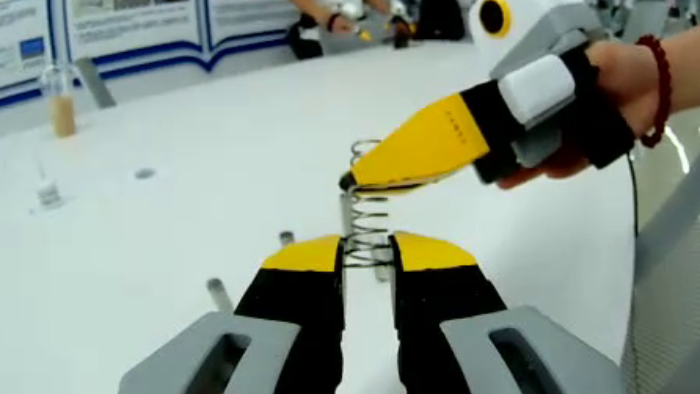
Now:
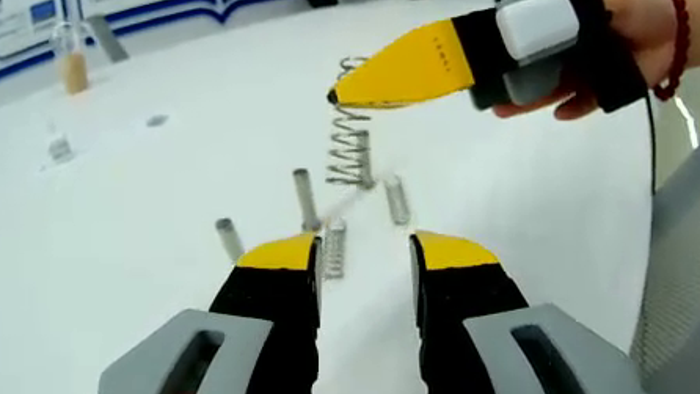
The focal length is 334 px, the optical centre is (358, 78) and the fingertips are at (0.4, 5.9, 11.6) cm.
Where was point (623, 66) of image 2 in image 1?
[612, 121]
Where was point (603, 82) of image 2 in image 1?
[592, 139]
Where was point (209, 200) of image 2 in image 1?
[199, 255]
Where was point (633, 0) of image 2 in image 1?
[616, 57]
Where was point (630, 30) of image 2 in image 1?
[615, 84]
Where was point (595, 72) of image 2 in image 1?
[585, 130]
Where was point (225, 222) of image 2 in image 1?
[215, 282]
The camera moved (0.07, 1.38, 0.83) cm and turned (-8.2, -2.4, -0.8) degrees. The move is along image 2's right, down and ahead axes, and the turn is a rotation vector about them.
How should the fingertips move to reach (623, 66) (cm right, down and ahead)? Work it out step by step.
Match in image 1: (612, 121)
Lens distortion: too large to triangulate
Estimated depth ~ 14.6 cm
Right of the camera ~ 15.1 cm
Down from the camera ~ -0.7 cm
Offset = (right, down, depth) - fingertips = (15.1, -0.7, 14.6) - (0.4, 5.9, 11.6) = (14.7, -6.6, 3.0) cm
Between the fingers? no
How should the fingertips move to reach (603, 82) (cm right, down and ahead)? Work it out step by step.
Match in image 1: (592, 139)
Lens distortion: too large to triangulate
Estimated depth ~ 15.4 cm
Right of the camera ~ 14.1 cm
Down from the camera ~ 0.2 cm
Offset = (right, down, depth) - fingertips = (14.1, 0.2, 15.4) - (0.4, 5.9, 11.6) = (13.7, -5.7, 3.8) cm
Between the fingers? no
